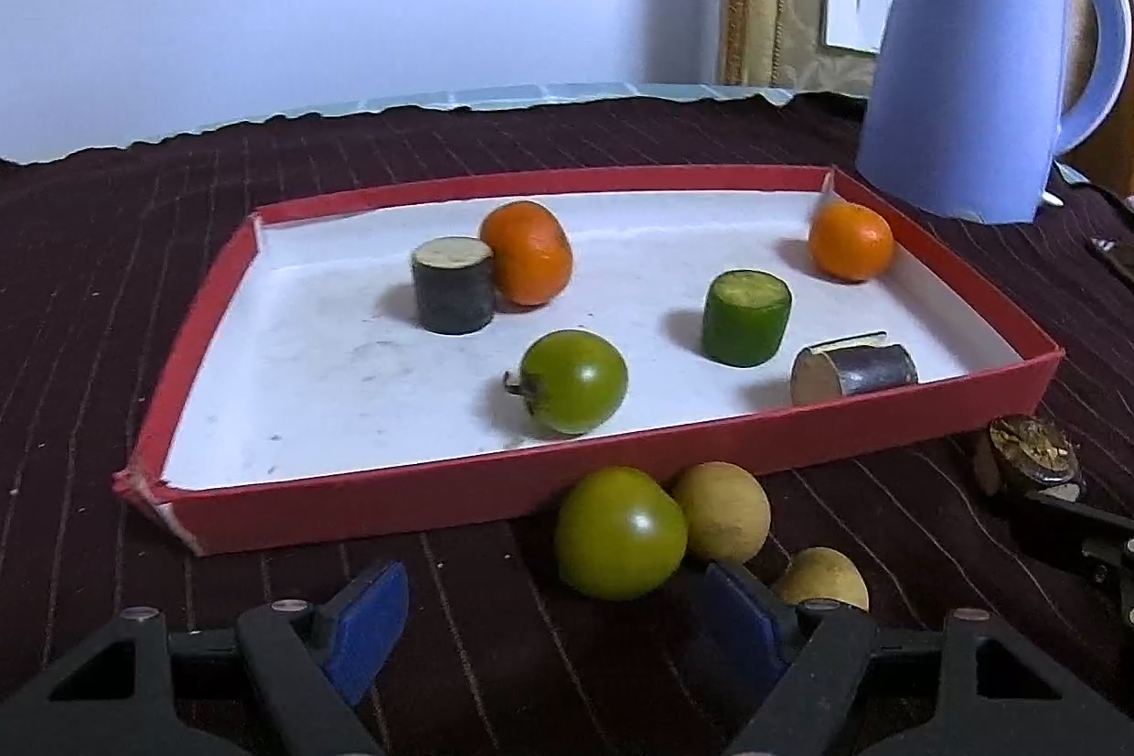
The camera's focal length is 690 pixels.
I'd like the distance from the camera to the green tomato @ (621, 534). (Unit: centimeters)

About 16 centimeters

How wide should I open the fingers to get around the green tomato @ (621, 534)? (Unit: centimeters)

About 3 centimeters

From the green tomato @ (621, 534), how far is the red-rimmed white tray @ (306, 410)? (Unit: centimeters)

About 13 centimeters

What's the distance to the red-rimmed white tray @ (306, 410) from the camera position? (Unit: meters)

About 0.23 meters

